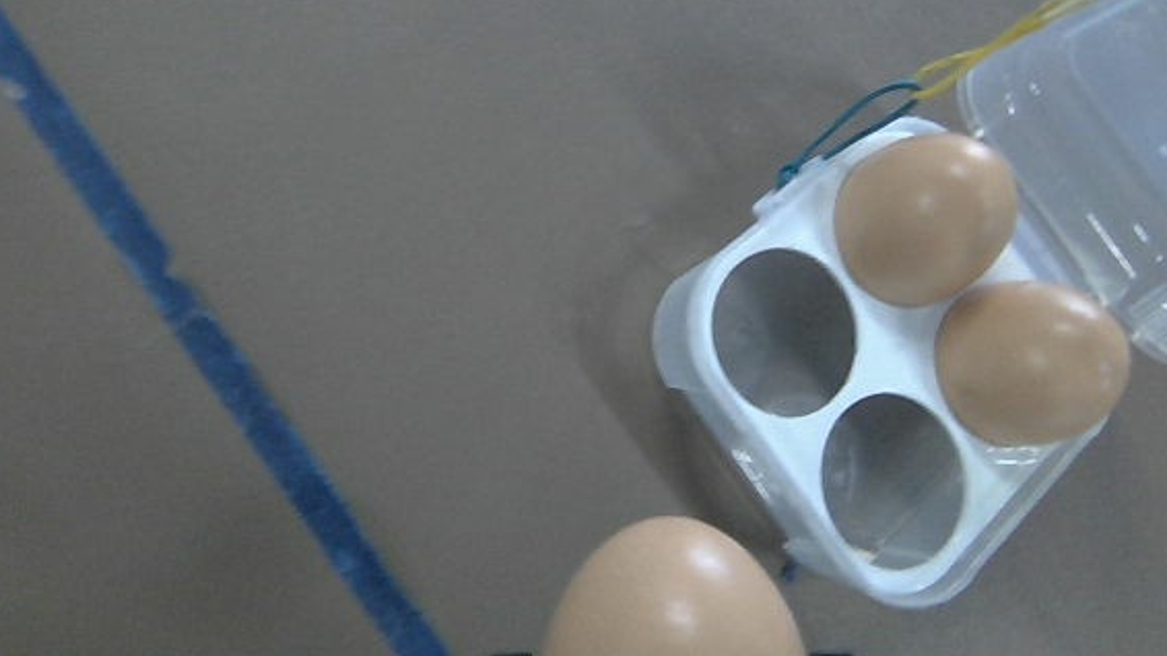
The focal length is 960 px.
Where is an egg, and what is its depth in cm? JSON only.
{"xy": [671, 603], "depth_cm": 14.7}
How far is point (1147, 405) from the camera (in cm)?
30.4
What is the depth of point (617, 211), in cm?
26.9
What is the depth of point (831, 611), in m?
0.259
